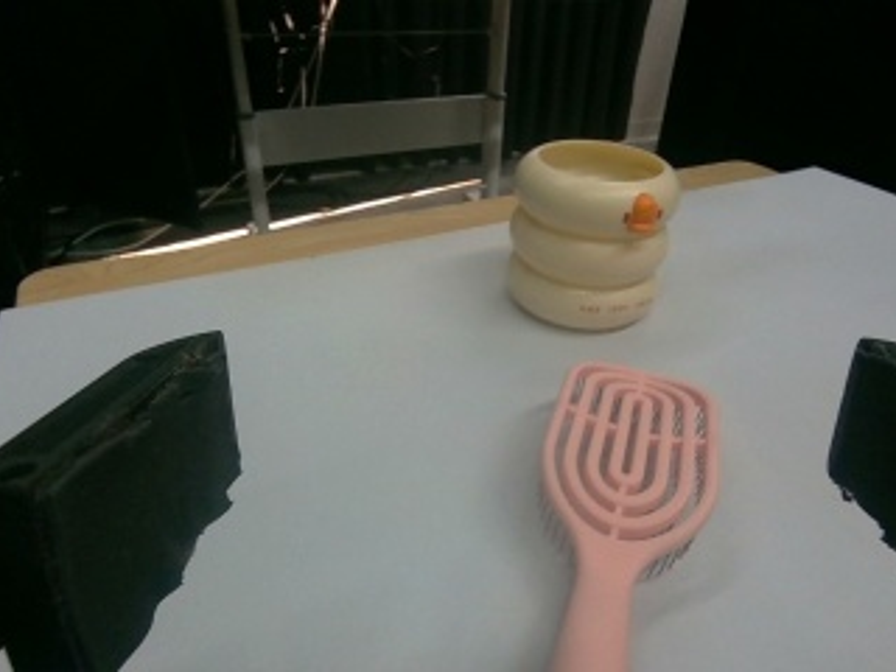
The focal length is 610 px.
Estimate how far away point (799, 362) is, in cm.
37.7
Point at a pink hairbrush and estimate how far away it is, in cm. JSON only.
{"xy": [628, 485], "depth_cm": 24.6}
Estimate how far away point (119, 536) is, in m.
0.064
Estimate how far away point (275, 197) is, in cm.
206.3
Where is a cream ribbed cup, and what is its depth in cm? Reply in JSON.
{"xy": [595, 233], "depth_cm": 35.1}
